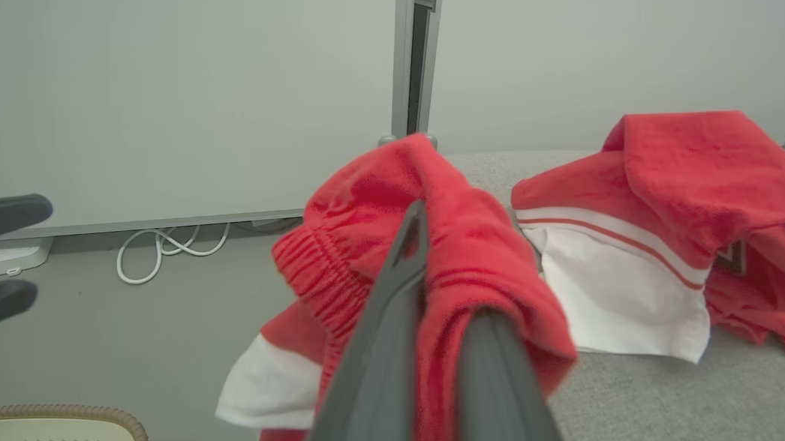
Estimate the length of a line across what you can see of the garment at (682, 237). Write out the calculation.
True size ≈ 13.2 cm
Edges: (674, 355), (692, 113)
Apparent size = √((692 − 674)² + (355 − 113)²) = 243 px
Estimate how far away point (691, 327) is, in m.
0.188
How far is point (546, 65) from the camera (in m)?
0.715
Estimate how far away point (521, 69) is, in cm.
70.6
